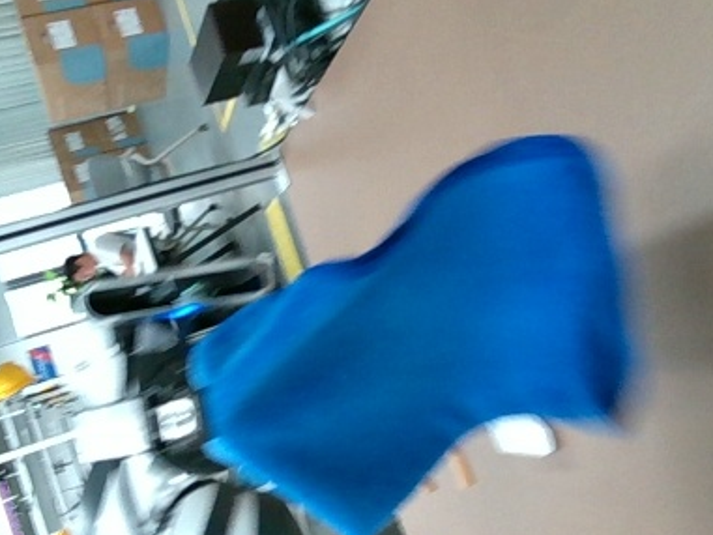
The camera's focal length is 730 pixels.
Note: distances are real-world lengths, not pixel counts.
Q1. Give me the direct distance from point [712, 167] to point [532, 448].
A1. about 39 centimeters

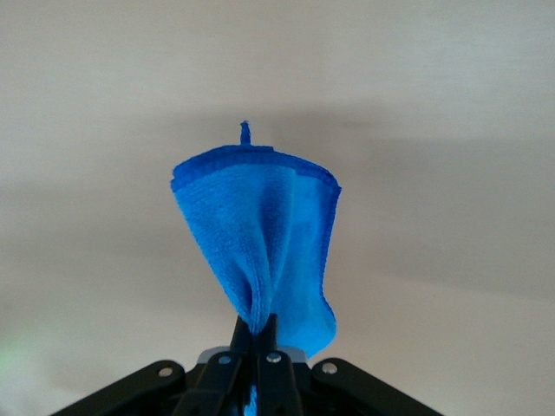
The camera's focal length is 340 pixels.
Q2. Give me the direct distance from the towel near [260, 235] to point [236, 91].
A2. about 25 centimeters

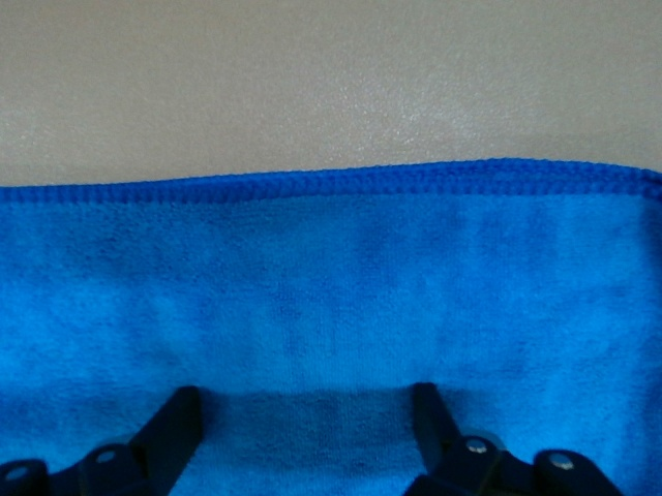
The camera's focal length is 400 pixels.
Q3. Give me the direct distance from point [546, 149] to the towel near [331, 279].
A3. about 8 centimeters

